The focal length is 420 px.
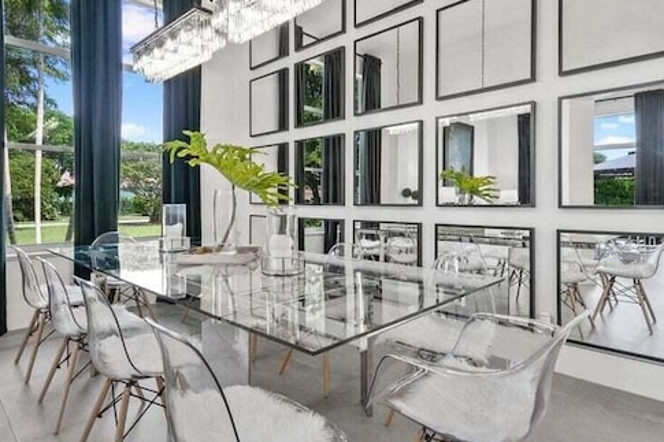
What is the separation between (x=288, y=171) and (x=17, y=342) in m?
2.64

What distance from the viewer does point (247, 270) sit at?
2254mm

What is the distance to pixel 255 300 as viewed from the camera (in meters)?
1.63

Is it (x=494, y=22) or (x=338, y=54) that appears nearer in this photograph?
(x=494, y=22)

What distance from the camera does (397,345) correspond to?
2299 millimetres

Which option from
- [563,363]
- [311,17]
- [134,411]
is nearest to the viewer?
[134,411]

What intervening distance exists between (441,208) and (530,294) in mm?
818

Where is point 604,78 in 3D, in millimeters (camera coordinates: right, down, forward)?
(1543, -810, 2400)

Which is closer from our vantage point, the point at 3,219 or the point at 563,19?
the point at 563,19

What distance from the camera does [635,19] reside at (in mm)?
2276

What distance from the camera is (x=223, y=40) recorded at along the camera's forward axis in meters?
2.85

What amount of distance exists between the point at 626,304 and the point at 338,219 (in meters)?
2.15

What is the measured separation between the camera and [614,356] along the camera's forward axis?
247cm

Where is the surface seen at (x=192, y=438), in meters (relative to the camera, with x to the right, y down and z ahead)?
(-0.36, 0.56, 1.10)

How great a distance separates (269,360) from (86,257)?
53.3 inches

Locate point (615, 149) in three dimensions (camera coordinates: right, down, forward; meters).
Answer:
(1.57, -0.40, 2.36)

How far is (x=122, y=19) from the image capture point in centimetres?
388

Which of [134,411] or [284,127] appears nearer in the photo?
[134,411]

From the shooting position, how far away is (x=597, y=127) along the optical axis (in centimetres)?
243

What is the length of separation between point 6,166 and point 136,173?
107 centimetres

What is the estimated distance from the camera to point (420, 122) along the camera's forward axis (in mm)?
3183

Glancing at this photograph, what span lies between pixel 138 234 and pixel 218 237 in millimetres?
1797

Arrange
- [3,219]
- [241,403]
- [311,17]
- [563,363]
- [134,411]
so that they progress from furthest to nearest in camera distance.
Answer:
[311,17], [3,219], [563,363], [134,411], [241,403]
